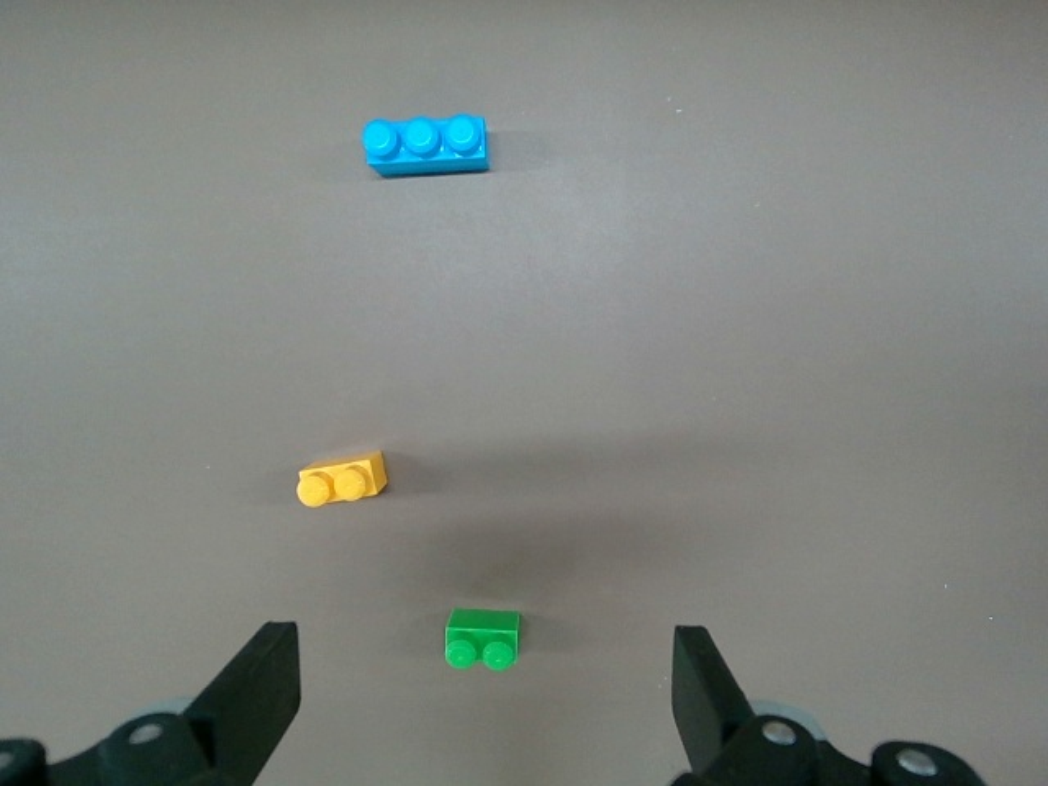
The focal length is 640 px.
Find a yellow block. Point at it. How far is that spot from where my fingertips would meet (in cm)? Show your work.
Where the fingertips would meet: pixel (489, 640), depth ~ 16.4 cm
Yellow block: pixel (351, 478), depth ~ 52.2 cm
Forward = object depth - fingertip depth = 52.2 - 16.4 = 35.8 cm
Right of the fingertips ~ -13.6 cm
Down from the fingertips ~ 0.3 cm
Distance = sqrt(forward**2 + right**2 + down**2) = sqrt(35.8**2 + (-13.6)**2 + 0.3**2) = 38.3 cm
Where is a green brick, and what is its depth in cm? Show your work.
Position in the image: (482, 634)
Edge pixels: (445, 638), (517, 641)
Size in pixels = sqrt((517 - 445)**2 + (641 - 638)**2) = 72 px
Physical size ~ 6.2 cm
Depth = focal length * physical size / size in pixels = 640 * 6.2 / 72 = 55.1 cm
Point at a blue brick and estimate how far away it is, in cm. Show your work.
Position in the image: (423, 146)
Edge pixels: (366, 149), (485, 142)
Size in pixels = sqrt((485 - 366)**2 + (149 - 142)**2) = 119 px
Physical size ~ 9.2 cm
Depth = focal length * physical size / size in pixels = 640 * 9.2 / 119 = 49.5 cm
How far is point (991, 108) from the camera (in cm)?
51.9
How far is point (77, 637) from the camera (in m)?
0.596
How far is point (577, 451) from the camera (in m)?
0.562
